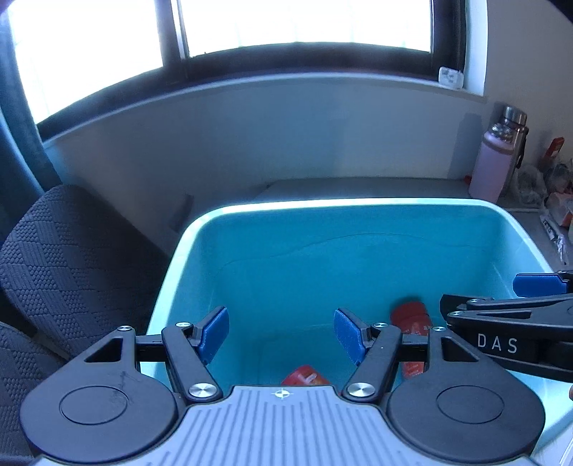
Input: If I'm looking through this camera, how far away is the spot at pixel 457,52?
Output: That's 17.7 in.
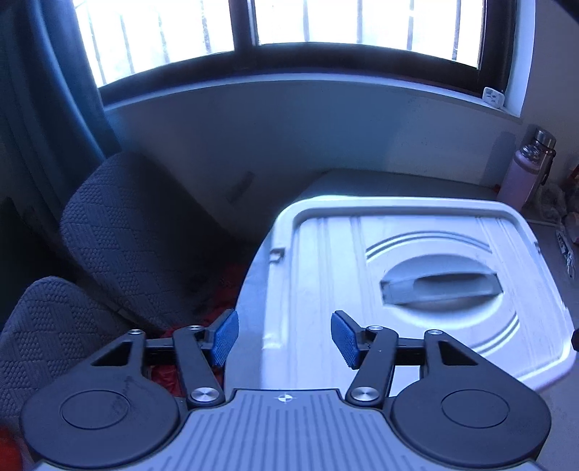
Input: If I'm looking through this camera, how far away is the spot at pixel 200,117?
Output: That's 25.2 in.
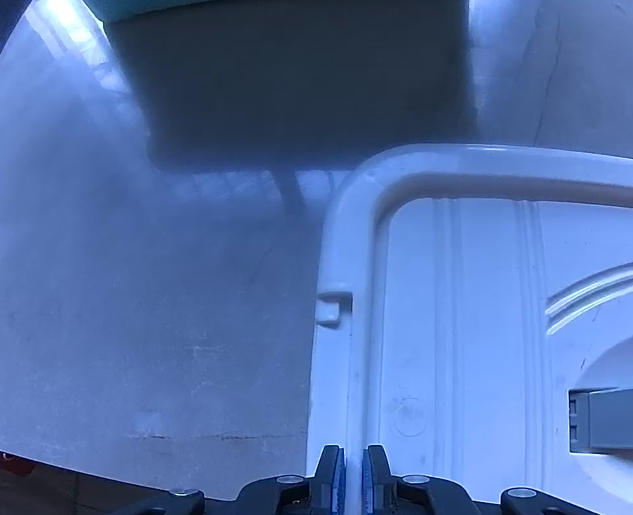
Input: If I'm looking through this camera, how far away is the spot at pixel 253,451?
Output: That's 8.0 in.
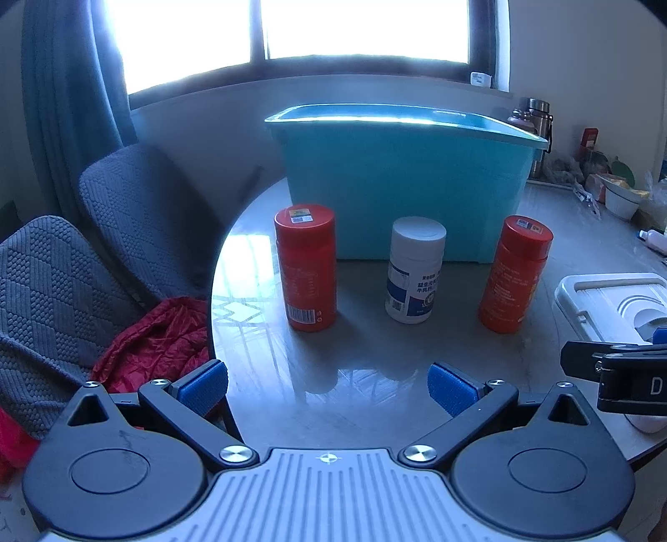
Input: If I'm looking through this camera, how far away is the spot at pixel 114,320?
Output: That's 22.5 in.
